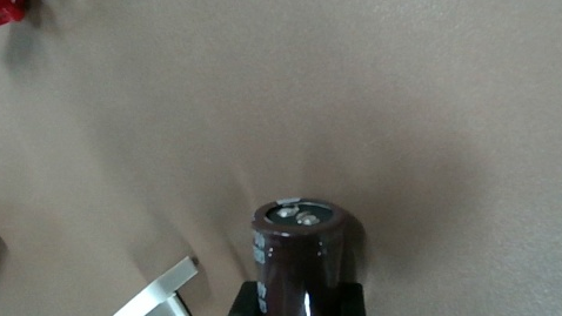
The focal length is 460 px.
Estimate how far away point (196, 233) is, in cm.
17.1
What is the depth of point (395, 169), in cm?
15.0
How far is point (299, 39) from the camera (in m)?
0.149
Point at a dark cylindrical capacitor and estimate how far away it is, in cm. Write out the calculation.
Pixel: (298, 242)
Endpoints: (259, 302), (339, 302)
Apparent span = 339 − 259 = 80 px
Real span ≈ 2.4 cm
Distance from the camera = focal length × real span ÷ apparent span = 460 × 2.4 ÷ 80 = 13.8 cm
